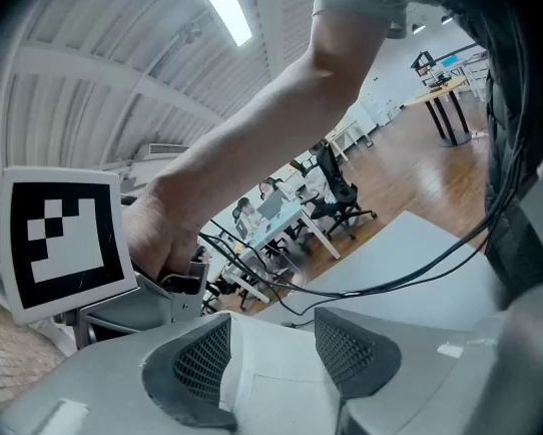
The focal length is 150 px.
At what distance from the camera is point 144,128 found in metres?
1.708

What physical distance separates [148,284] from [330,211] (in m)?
1.708

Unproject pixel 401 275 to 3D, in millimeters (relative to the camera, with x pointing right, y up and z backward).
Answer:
(367, -153, -330)

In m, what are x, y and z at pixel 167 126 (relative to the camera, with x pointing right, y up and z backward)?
(-1.732, 1.577, -2.107)

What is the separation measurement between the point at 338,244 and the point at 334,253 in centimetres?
23.5

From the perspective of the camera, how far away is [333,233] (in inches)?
77.57

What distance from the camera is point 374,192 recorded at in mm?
1916

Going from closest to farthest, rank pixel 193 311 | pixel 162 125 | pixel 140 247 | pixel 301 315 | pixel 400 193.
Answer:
1. pixel 140 247
2. pixel 193 311
3. pixel 301 315
4. pixel 400 193
5. pixel 162 125

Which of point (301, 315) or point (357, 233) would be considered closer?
point (301, 315)

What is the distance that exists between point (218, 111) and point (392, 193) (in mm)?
3527

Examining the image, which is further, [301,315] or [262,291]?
[262,291]

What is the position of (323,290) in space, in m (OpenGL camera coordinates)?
(0.193, -0.267, -0.507)

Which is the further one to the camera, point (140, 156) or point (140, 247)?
point (140, 156)

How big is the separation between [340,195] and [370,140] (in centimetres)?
317.9

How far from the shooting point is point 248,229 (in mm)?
2097

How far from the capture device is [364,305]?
1.167ft

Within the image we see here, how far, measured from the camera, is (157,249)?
0.099 m

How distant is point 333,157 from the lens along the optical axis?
148.9 cm

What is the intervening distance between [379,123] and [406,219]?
504.8 centimetres

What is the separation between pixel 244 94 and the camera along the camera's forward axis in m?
3.015

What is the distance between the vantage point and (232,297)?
2.714 metres

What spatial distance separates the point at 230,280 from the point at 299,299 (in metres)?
1.726

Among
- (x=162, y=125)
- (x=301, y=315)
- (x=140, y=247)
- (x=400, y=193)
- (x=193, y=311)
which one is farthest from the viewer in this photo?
(x=162, y=125)
